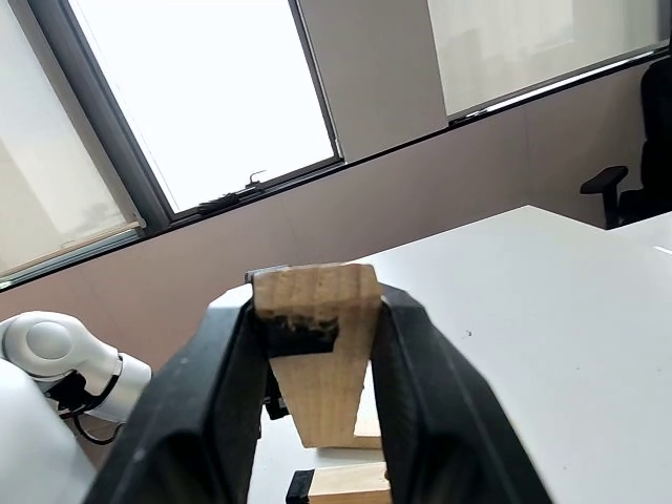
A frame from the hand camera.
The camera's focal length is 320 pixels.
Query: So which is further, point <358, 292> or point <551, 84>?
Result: Point <551, 84>
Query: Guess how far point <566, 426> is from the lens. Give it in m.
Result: ~0.351 metres
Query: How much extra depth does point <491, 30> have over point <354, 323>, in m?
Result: ~1.263 metres
